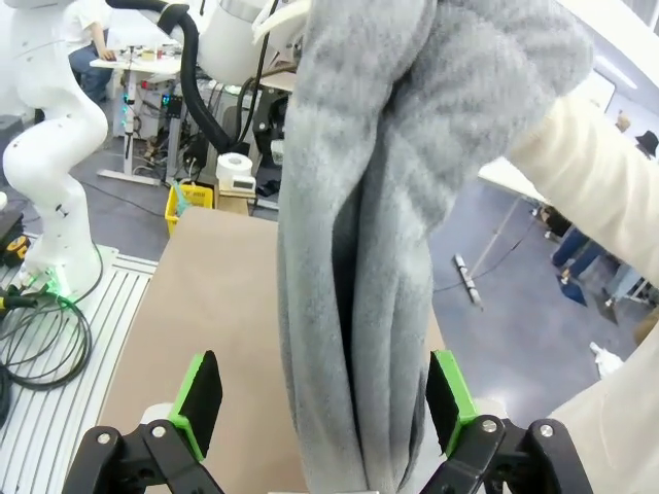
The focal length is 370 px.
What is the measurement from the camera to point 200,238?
77.4 centimetres

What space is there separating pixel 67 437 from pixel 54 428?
1.28 inches

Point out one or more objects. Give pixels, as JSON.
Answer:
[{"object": "cream sleeve", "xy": [597, 197]}, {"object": "grey fabric", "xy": [350, 257]}]

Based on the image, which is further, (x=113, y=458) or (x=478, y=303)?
(x=478, y=303)

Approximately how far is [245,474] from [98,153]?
2818mm

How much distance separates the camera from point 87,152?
598 mm

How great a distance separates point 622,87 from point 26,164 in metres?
7.086

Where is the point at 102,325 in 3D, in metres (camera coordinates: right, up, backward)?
(-0.478, -0.139, -0.681)

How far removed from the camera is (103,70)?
210.6 cm

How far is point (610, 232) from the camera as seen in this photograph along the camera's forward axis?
32.6 cm

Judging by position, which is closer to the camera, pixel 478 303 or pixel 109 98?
pixel 478 303

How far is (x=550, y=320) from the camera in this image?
2.473 meters

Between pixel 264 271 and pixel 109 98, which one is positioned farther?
pixel 109 98

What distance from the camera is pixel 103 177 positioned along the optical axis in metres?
2.226

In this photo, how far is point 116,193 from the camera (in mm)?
2143

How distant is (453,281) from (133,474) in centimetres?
258.8

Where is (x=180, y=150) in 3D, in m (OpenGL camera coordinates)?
(-1.043, 0.764, -2.416)

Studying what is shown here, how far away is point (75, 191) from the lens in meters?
0.597
